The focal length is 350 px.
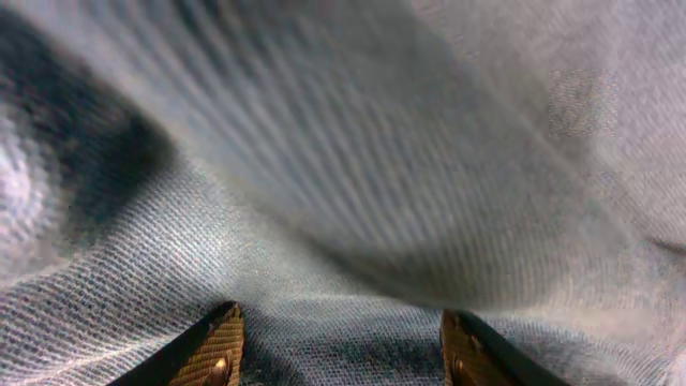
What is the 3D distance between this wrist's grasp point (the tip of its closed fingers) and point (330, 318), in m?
0.007

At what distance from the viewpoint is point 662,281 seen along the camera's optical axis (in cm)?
12.0

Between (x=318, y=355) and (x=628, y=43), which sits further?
(x=318, y=355)

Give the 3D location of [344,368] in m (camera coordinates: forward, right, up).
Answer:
(0.105, 0.000, -0.053)

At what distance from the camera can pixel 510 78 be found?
0.259 ft

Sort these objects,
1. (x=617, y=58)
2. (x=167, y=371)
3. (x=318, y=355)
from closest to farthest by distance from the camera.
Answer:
(x=167, y=371), (x=617, y=58), (x=318, y=355)

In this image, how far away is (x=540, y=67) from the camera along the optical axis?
0.08 metres

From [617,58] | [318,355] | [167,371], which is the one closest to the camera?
[167,371]

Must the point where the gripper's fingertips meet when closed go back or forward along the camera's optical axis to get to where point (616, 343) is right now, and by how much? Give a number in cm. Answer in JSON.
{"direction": "forward", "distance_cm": 3.2}

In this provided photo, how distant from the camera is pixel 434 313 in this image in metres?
0.11

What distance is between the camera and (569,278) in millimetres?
112

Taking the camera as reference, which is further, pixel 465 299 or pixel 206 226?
pixel 465 299

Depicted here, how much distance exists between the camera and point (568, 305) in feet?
0.38

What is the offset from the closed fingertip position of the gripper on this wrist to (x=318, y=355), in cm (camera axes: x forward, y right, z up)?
(0.8, -0.7, -1.4)

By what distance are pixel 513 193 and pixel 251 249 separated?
7.2 cm

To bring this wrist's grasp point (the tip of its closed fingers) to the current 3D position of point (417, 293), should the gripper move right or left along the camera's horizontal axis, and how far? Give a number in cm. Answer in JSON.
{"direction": "right", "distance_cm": 2.3}

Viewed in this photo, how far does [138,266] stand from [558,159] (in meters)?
0.11

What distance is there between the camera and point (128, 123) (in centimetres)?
7.2

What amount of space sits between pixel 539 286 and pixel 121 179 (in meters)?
0.12

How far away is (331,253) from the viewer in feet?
0.30

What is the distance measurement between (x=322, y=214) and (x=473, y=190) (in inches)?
1.59

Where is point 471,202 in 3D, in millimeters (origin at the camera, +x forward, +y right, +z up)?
(93, 34, -2)

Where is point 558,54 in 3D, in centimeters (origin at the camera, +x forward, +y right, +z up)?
(7.8, 4.8, 3.2)

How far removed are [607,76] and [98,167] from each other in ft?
0.39

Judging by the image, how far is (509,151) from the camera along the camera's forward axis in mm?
89

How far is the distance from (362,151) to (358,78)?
0.055 feet

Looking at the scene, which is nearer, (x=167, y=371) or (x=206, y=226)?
(x=167, y=371)
